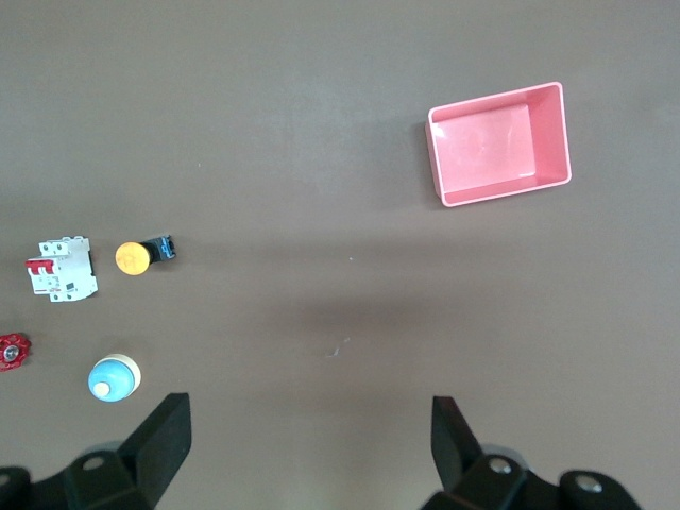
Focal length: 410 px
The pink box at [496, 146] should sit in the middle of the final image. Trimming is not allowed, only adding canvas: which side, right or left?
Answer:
right
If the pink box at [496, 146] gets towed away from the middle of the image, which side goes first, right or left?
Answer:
right
